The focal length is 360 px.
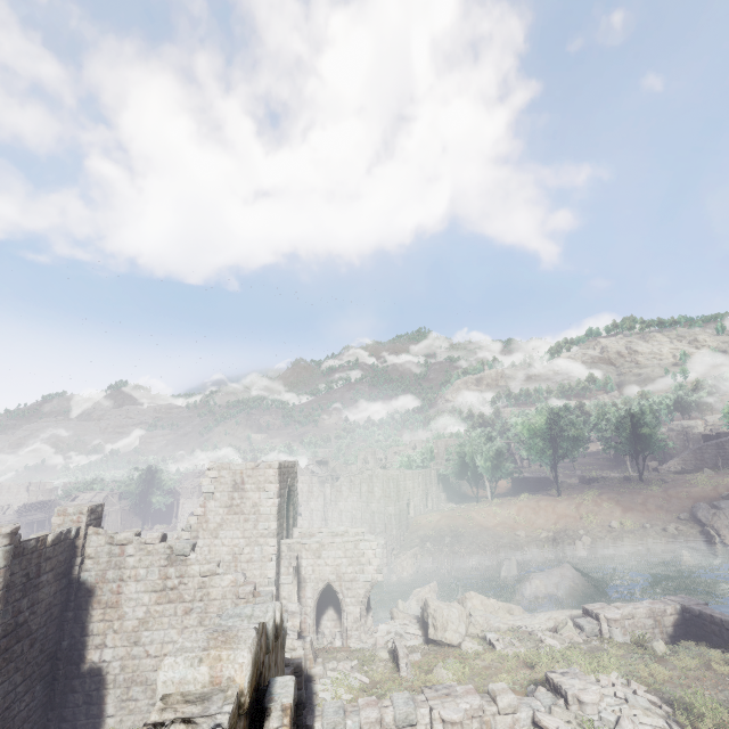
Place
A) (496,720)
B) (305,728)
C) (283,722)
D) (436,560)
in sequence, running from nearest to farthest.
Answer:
(283,722) → (305,728) → (496,720) → (436,560)

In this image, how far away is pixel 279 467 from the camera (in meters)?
22.0

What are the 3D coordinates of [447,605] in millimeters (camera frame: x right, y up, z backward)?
(4478, -13064, -19766)

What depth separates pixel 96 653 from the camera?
579 inches

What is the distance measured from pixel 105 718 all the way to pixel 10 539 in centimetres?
878

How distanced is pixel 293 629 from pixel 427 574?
27.3 meters

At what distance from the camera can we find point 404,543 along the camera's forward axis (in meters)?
46.0

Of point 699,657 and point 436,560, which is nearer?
point 699,657

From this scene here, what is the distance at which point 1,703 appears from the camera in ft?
38.9

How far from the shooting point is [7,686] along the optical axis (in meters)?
12.1

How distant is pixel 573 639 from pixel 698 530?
3313cm

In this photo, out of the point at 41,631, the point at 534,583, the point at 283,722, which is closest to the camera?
the point at 283,722

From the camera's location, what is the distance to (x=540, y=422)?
165 ft

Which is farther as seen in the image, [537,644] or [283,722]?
[537,644]

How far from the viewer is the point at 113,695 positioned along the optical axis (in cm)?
1445

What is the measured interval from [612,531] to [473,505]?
1780cm

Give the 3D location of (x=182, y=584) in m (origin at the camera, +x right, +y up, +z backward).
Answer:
(-7.83, -9.50, -15.71)

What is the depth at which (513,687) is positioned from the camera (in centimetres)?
1434

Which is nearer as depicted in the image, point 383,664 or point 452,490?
point 383,664

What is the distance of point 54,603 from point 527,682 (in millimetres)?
18835

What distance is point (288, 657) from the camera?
38.4 feet

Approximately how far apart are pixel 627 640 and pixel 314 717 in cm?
1488

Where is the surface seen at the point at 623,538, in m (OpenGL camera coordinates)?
(28.19, -18.90, -39.66)
